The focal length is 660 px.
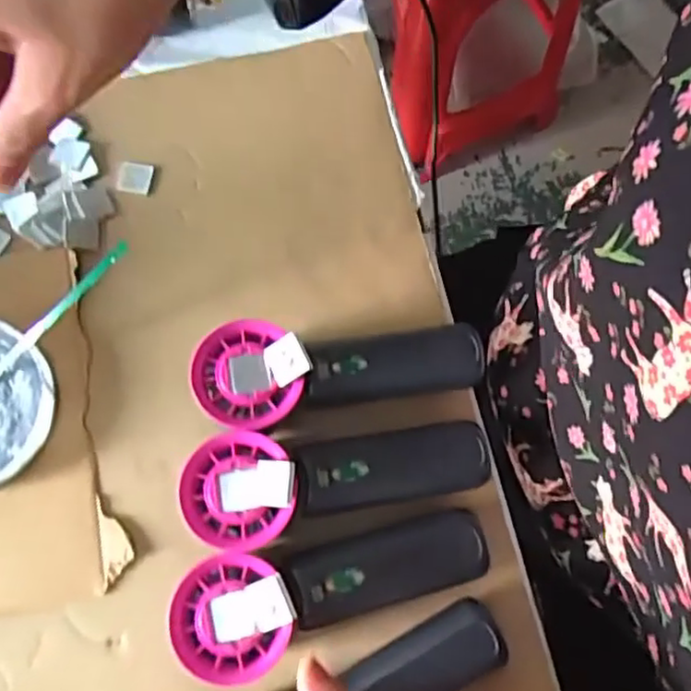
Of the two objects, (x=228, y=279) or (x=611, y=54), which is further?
(x=611, y=54)

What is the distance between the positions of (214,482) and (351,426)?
9.3 cm

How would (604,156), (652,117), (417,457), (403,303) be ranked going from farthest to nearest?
(604,156) → (403,303) → (417,457) → (652,117)

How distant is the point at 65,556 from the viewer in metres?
0.361

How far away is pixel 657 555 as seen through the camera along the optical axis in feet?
0.841

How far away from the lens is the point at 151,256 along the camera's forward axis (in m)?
0.412

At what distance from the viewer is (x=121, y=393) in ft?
1.270

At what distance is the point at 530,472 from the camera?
0.377 metres

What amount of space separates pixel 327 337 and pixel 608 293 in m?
0.192

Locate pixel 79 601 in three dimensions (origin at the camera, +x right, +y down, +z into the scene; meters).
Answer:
(-0.143, 0.138, 0.355)

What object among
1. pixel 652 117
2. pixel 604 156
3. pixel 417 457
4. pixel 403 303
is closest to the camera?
pixel 652 117

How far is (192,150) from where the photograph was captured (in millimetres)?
431

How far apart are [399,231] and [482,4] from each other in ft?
2.265

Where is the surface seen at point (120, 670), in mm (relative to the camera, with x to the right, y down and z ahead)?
(-118, 170, 347)

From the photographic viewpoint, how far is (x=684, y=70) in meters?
0.205

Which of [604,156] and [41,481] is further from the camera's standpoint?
[604,156]

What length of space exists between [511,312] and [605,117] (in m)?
1.016

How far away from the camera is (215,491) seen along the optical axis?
32.3cm

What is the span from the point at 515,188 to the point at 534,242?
2.840 ft

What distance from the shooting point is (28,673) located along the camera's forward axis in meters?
0.347

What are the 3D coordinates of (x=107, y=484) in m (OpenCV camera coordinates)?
(-0.134, 0.078, 0.372)

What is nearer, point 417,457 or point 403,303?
point 417,457

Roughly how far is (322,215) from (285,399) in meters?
0.138
